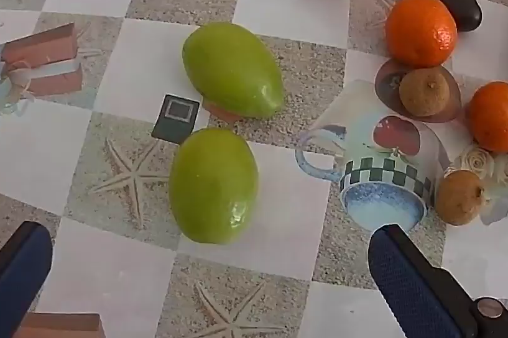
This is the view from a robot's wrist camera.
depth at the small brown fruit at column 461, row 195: 14.7 cm
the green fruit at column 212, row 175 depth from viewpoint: 15.6 cm
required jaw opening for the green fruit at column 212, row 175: 3.8 cm
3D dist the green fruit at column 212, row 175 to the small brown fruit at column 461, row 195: 11.7 cm
